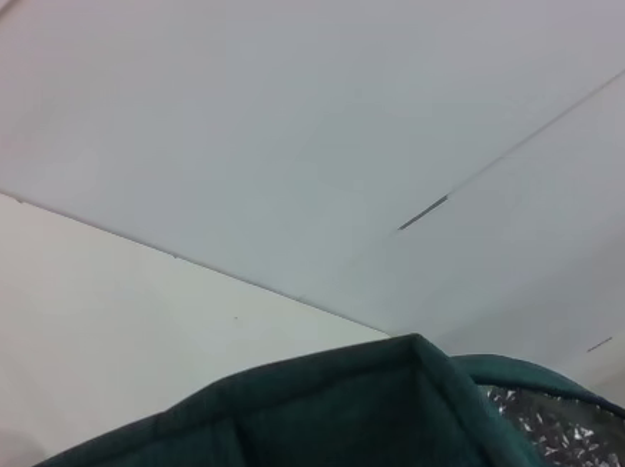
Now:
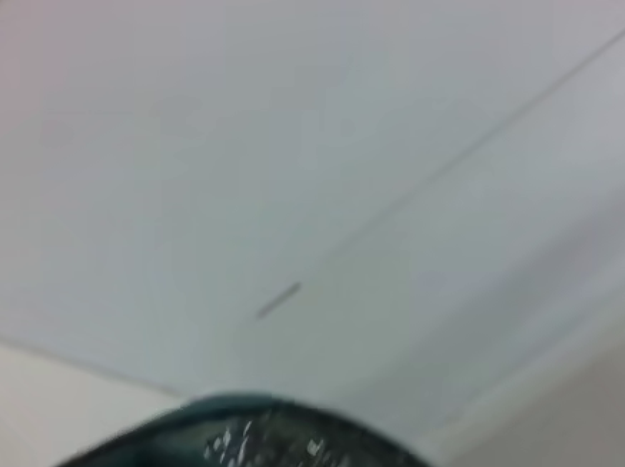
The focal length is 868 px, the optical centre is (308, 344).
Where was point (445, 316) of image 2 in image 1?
[603, 231]
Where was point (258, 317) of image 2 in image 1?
[401, 222]
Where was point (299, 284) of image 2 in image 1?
[448, 188]
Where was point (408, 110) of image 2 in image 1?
out of view
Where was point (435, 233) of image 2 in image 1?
[604, 136]
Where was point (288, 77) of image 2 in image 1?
out of view
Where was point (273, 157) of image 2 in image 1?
[434, 40]
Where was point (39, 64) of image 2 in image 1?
out of view
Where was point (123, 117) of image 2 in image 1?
out of view
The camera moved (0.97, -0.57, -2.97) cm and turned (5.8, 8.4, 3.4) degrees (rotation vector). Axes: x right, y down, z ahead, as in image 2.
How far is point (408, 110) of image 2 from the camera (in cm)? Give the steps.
In image 1: out of view, so can't triangulate
Depth by eye ~ 57.1 cm
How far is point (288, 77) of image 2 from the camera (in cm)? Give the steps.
In image 1: out of view, so can't triangulate
Depth by eye ~ 47.8 cm
